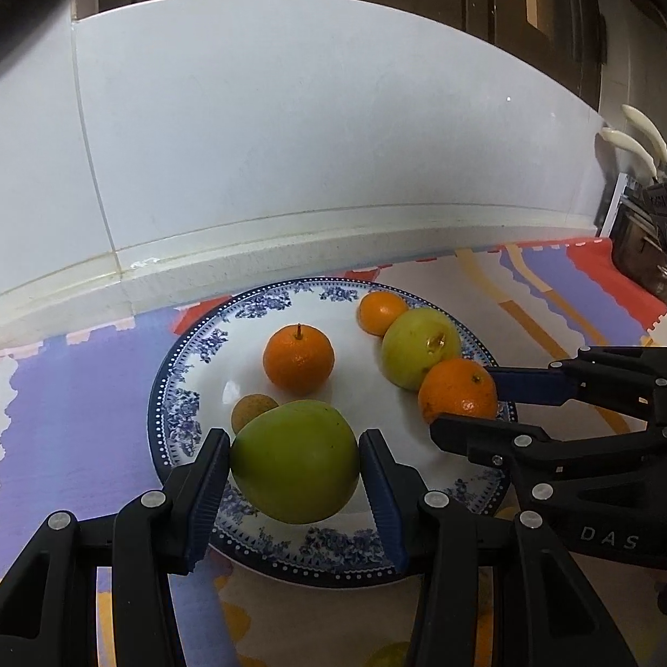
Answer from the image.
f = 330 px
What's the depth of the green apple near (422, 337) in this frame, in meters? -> 0.170 meters
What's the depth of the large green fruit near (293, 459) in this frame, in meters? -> 0.101 meters
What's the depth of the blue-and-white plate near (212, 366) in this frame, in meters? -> 0.208 meters
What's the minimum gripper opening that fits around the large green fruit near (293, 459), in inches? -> 1.7 inches
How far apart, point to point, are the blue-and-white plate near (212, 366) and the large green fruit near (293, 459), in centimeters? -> 12.1 centimeters
